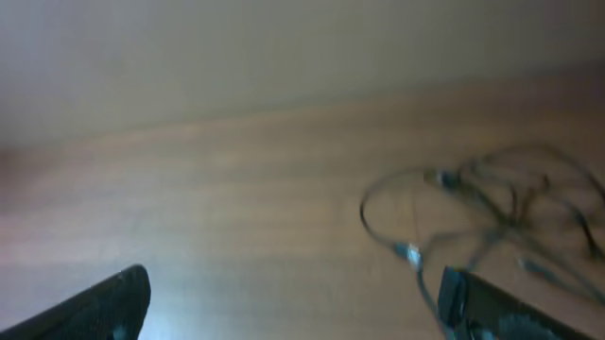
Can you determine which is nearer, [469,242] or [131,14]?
[469,242]

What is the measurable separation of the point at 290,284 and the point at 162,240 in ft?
0.74

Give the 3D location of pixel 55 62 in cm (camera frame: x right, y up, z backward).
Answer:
(-55.0, 24.0, -68.3)

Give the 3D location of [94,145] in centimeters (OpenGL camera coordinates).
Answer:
(-51.8, 5.9, -76.6)

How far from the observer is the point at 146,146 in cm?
70.4

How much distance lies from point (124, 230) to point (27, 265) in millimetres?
156

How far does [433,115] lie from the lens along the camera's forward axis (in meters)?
0.57

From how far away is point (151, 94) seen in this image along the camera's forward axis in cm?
71.6

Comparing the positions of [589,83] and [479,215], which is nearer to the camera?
[479,215]

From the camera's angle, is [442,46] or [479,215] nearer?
[479,215]

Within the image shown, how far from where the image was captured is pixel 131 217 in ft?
1.72

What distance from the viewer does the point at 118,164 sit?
0.67 m

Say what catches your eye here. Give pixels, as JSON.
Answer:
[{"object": "cables", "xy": [511, 212]}]

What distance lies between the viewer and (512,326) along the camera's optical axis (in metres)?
0.07

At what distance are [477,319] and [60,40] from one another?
856mm

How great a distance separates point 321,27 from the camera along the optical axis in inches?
23.10

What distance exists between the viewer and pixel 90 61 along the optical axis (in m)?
0.67

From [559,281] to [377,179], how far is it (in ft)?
0.78
